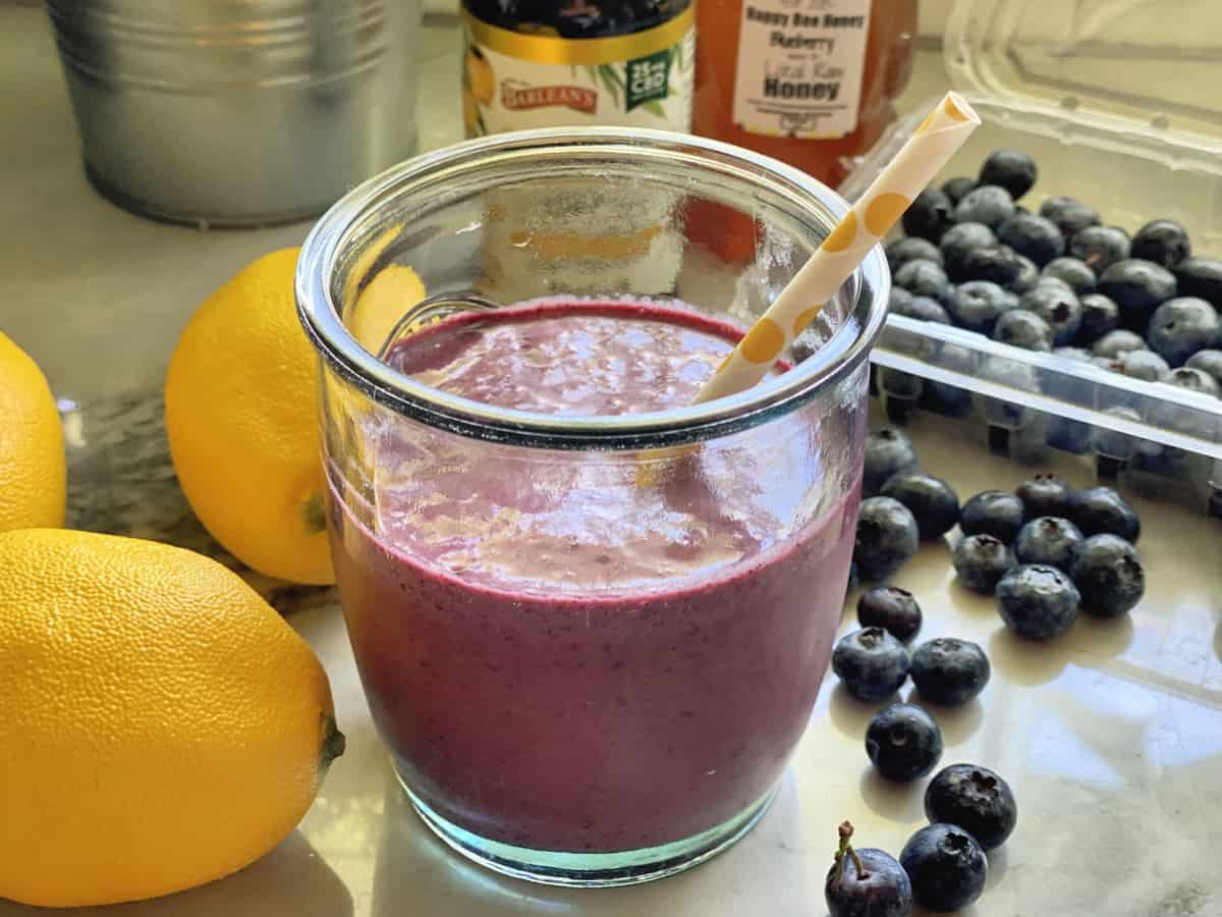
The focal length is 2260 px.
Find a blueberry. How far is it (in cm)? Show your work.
Position in the image: (973, 803)
Endpoints: (930, 780), (1013, 825)
Size in pixels = sqrt((1013 - 930)**2 + (825 - 780)**2) = 94 px
Actual size ~ 1.5 cm
Depth = focal length * actual size / size in pixels = 2260 * 1.5 / 94 = 36.1 cm
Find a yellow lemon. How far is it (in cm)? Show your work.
Position in the image: (253, 424)
Endpoints: (236, 275), (273, 576)
Size in pixels = sqrt((273 - 236)**2 + (576 - 275)**2) = 303 px
Actual size ~ 5.4 cm
Depth = focal length * actual size / size in pixels = 2260 * 5.4 / 303 = 40.3 cm
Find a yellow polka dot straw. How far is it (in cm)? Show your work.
Position in the image: (844, 247)
Endpoints: (701, 401), (966, 103)
Size in pixels = sqrt((966 - 701)**2 + (401 - 103)**2) = 399 px
Actual size ~ 5.7 cm
Depth = focal length * actual size / size in pixels = 2260 * 5.7 / 399 = 32.3 cm
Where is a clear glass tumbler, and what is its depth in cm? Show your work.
Position in the image: (566, 520)
Endpoints: (566, 135), (609, 880)
Size in pixels = sqrt((609 - 566)**2 + (880 - 135)**2) = 746 px
Actual size ~ 11.2 cm
Depth = focal length * actual size / size in pixels = 2260 * 11.2 / 746 = 33.9 cm
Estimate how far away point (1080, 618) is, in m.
0.43
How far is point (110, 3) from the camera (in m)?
0.51
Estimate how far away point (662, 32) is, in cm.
49.6
